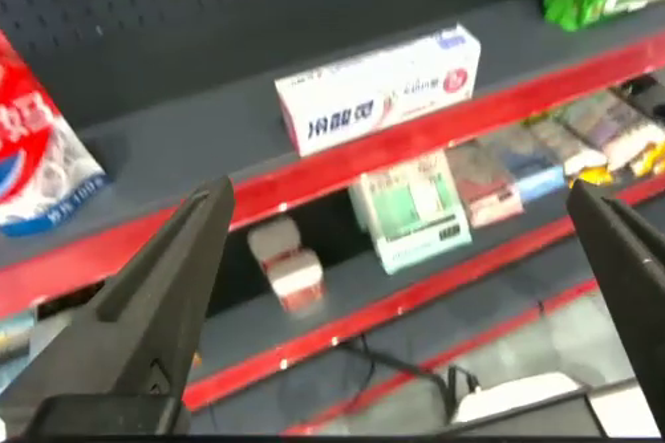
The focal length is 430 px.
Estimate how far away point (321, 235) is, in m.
0.84
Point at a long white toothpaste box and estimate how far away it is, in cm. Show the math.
Location: (359, 96)
Edge pixels: (373, 52), (395, 124)
Size in the image = √((395 − 373)² + (124 − 52)²) = 75 px
Actual size ≈ 6.9 cm
Distance = focal length × actual size / size in the image = 430 × 6.9 / 75 = 39.6 cm
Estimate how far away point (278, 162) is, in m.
0.40
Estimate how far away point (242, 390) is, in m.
1.05
